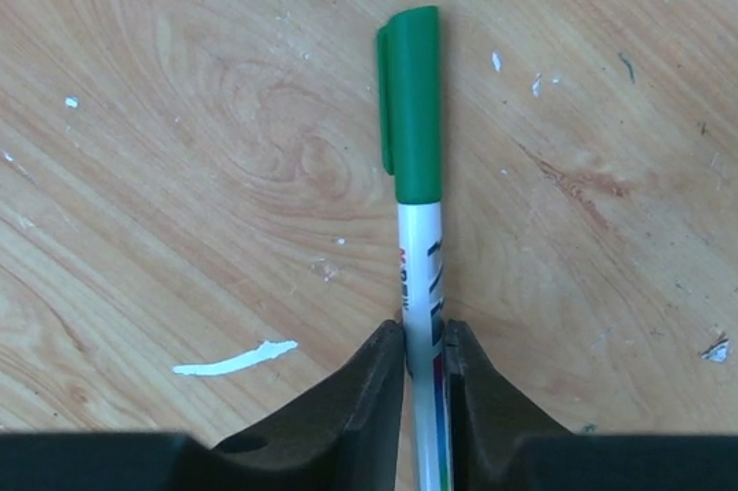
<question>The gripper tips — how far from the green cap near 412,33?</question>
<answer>7.1 cm</answer>
